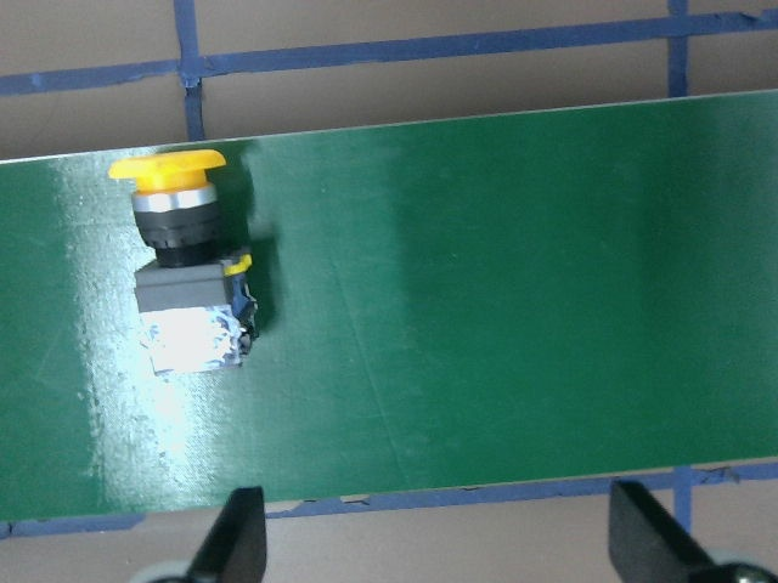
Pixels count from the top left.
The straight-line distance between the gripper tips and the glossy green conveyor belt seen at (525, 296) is 10 cm.
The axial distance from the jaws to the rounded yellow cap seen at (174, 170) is 5 cm.
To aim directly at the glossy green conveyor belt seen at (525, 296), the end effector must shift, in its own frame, up.
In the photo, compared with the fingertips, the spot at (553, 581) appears lower.
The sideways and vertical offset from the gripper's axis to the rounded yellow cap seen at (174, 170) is 9 cm left and 10 cm up.
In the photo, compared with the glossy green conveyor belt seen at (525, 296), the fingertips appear lower.
